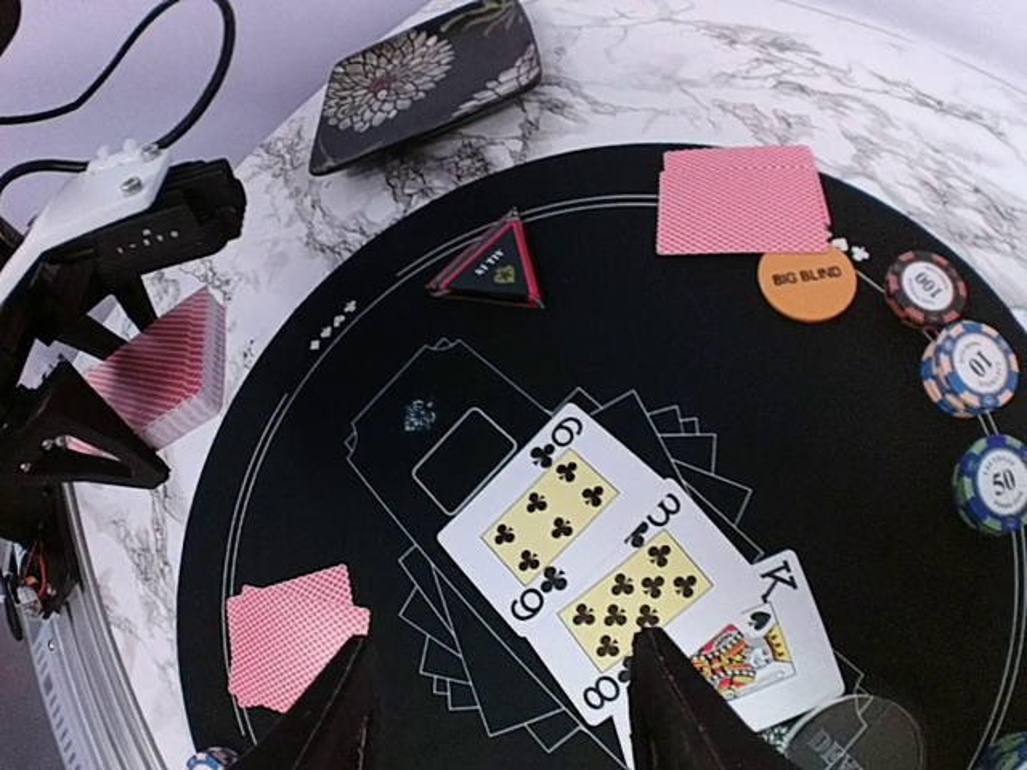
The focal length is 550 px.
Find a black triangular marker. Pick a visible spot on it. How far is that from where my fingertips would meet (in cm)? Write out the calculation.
Where the fingertips would meet: pixel (506, 661), depth ≈ 9.4 cm
Black triangular marker: pixel (493, 271), depth ≈ 29.7 cm
Ahead = object depth − fingertip depth = 29.7 − 9.4 = 20.3 cm
Right of the fingertips ≈ -0.5 cm
Down from the fingertips ≈ -11.1 cm
Total distance = √(ahead² + right² + down²) = √(20.3² + (-0.5)² + (-11.1)²) = 23.1 cm
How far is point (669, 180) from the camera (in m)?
0.288
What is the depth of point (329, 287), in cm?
35.1
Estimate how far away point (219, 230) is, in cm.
15.6
